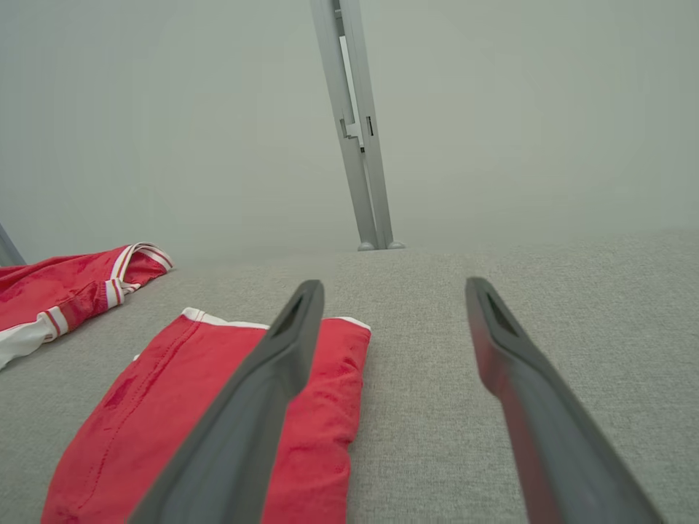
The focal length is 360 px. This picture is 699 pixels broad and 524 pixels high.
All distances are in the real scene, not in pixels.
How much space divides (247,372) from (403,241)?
714 mm

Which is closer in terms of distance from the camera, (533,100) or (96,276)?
(96,276)

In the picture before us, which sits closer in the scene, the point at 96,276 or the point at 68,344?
the point at 68,344

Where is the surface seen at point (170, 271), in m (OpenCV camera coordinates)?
(-0.267, 0.015, 0.560)

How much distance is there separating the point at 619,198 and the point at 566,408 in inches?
29.75

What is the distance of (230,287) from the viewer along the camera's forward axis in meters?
0.45

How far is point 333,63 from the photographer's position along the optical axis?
2.134 feet

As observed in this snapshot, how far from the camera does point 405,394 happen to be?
248mm

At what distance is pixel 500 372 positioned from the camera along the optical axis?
0.08 m

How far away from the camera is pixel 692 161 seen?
1.885 feet

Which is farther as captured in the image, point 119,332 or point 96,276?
point 96,276

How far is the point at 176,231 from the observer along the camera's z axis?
0.90 m

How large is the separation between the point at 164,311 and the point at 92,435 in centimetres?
22.2

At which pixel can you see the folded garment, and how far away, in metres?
[127, 421], 0.216 metres

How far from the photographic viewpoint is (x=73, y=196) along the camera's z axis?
3.003ft

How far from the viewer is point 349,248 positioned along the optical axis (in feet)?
2.70

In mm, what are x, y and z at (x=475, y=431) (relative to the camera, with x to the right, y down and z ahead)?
(78, 104, 215)

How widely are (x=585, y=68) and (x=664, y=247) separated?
36.9 cm
